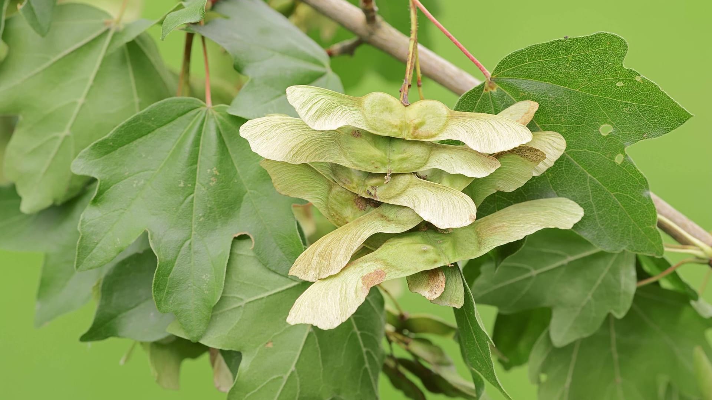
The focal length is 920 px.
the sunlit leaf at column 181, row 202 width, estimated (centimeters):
4.5
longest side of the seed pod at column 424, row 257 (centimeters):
5.2
